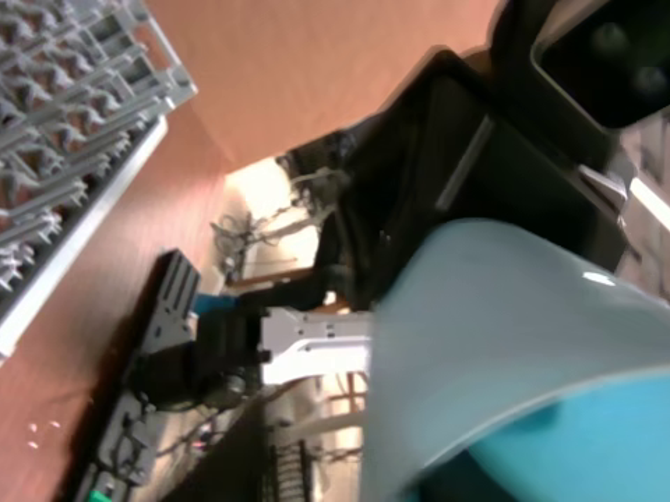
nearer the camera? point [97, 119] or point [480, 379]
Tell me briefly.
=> Of the two, point [97, 119] and point [480, 379], the one nearest the camera is point [480, 379].
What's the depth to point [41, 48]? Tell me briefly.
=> From the lens, point [41, 48] is about 497 mm away.
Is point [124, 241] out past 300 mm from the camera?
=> Yep.
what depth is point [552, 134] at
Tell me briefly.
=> The camera is separated from point [552, 134] by 155 mm.
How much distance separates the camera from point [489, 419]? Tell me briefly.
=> Seen from the camera, point [489, 419] lies at a depth of 63 mm.
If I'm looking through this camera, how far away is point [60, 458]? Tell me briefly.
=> From the viewpoint of this photo, point [60, 458] is 394 mm away.
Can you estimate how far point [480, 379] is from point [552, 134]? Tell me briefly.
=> Straight-line distance, point [552, 134] to point [480, 379]: 115 mm.
